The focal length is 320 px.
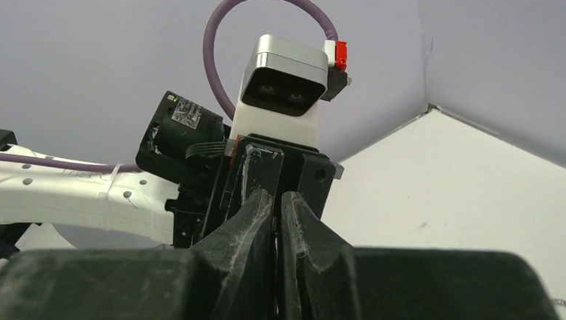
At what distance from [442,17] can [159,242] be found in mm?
724

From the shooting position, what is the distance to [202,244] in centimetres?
8.3

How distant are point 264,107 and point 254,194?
0.261 ft

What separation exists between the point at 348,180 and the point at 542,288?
70.7 centimetres

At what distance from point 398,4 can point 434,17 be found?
85mm

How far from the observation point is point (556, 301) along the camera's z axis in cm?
41.4

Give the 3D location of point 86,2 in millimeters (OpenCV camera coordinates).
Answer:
(-316, -254, 501)

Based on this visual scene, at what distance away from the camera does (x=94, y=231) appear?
69.2 cm

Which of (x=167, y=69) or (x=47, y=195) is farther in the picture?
(x=167, y=69)

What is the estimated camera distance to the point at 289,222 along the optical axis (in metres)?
0.098

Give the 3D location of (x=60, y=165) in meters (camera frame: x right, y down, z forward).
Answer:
(-0.213, 0.005, 0.299)

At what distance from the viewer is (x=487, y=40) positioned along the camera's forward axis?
613 millimetres

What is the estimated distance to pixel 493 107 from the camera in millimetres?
673

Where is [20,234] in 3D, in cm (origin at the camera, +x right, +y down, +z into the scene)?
(-28.2, 8.0, 33.6)

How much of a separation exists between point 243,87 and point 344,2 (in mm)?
578

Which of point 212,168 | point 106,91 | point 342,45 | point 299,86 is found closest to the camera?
point 299,86

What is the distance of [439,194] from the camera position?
1.998 feet

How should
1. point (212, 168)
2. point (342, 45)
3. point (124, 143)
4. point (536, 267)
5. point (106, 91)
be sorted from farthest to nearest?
point (124, 143), point (106, 91), point (536, 267), point (212, 168), point (342, 45)

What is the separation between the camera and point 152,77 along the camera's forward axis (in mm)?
590

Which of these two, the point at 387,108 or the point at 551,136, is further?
the point at 387,108

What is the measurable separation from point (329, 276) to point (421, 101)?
0.937 metres

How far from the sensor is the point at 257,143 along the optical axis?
186mm

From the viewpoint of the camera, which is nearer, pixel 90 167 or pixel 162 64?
pixel 90 167
